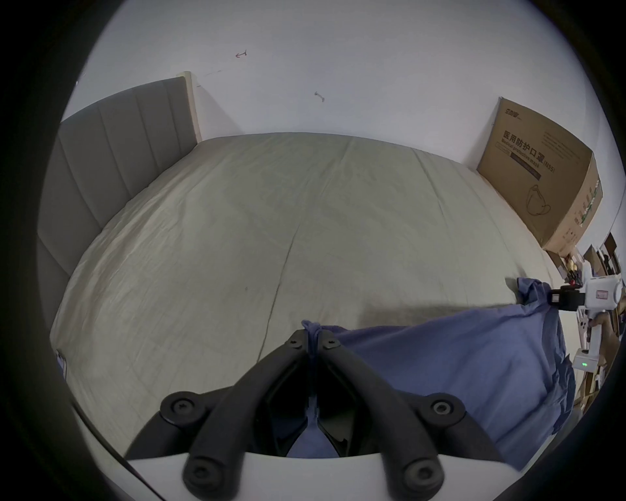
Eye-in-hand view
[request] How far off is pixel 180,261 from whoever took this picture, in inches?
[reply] roughly 9.3 inches
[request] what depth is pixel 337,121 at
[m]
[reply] roughly 0.679 metres
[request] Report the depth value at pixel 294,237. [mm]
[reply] roughly 277 millimetres
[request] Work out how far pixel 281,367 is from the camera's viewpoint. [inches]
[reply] roughly 2.7 inches
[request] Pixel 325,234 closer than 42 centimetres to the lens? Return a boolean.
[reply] true
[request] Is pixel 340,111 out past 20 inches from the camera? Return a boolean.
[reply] true
